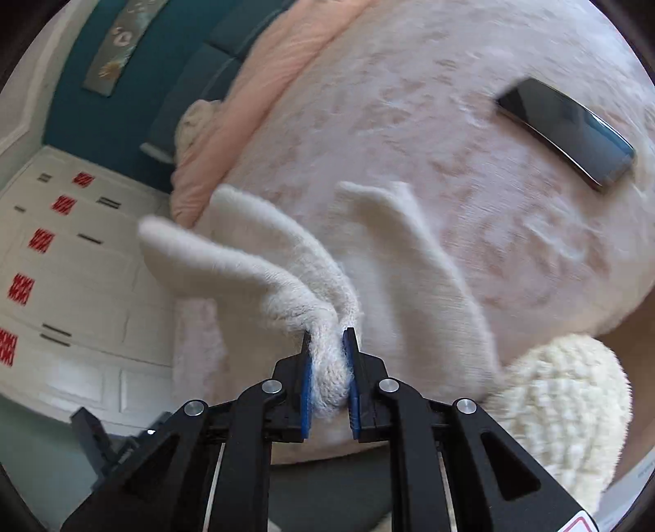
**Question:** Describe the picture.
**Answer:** A black gripper with blue-lined fingertips holds a fuzzy cream-coloured fabric item over a bed with a pale pink cover, with a dark phone lying nearby and white cabinets with red patches in the background.

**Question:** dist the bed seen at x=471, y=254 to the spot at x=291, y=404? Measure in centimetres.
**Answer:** 17.9 cm

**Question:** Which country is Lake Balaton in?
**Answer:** Hungary

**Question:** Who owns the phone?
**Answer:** I can't tell who owns the phone from the photo.

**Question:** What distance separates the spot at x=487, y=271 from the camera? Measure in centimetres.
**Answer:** 17.0 cm

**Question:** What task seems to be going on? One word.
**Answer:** Tidying

